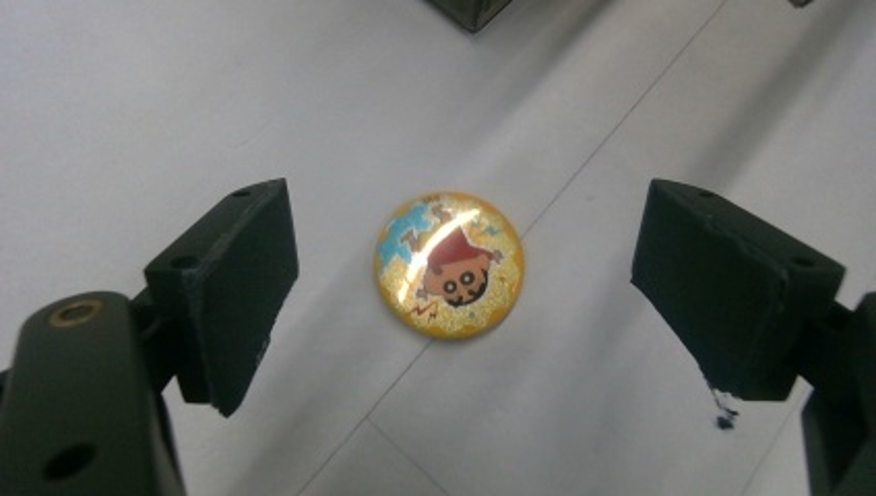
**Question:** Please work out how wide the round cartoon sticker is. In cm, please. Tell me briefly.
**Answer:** I'd say 4.3 cm.

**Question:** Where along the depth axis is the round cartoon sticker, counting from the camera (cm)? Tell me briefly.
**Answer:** It's 13.0 cm away.

